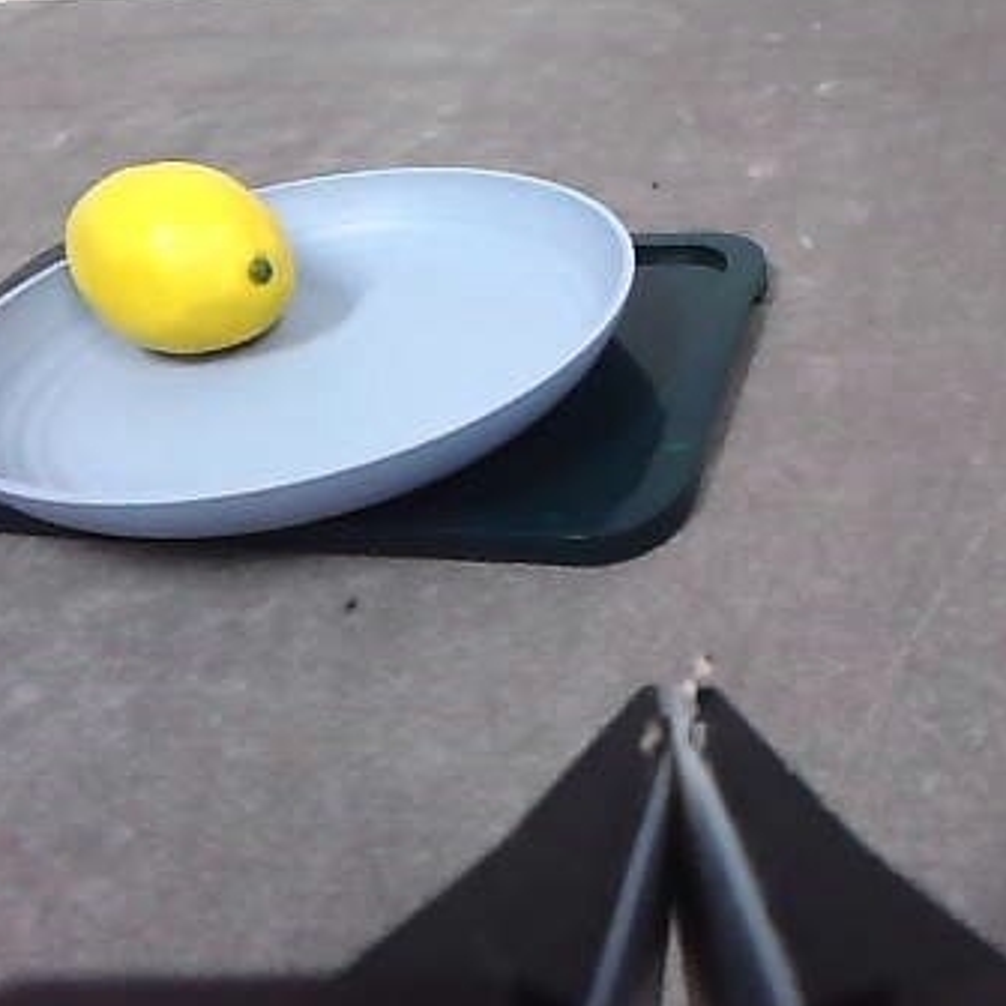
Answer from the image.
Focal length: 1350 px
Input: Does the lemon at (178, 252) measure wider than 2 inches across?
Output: Yep
